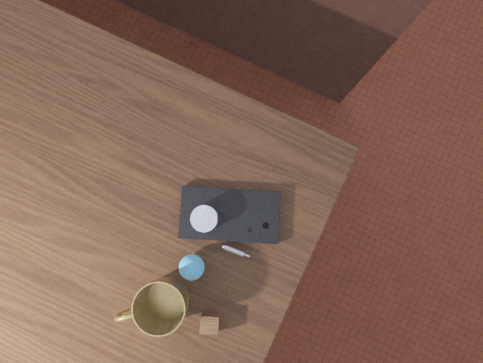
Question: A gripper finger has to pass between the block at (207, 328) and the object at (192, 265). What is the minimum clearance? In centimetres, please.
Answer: 6

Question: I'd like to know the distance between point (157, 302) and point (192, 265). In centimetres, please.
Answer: 10

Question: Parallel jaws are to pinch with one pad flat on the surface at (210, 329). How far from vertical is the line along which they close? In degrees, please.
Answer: 0

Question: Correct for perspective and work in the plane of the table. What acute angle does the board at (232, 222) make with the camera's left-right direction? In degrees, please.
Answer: 3

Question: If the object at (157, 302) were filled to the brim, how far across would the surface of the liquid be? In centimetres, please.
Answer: 8

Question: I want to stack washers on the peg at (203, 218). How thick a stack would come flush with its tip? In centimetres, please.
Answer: 3

